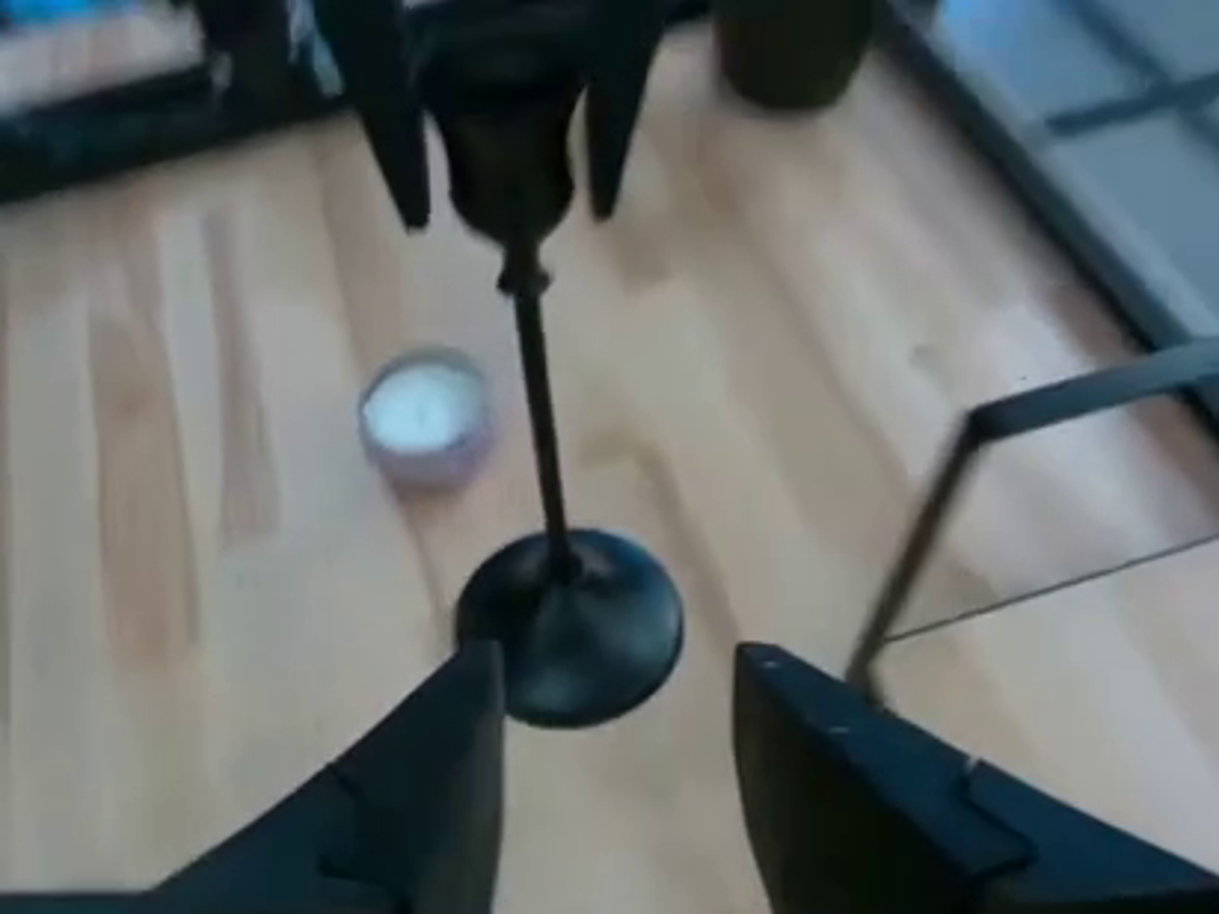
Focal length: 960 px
[request] Does a rightward nudge carry the candle toward the centre or away from the centre of the image?
[reply] Toward the centre
[request] To hold on to the candle with a single half-width crop, which side should I cut away, left or right?
[reply] Right
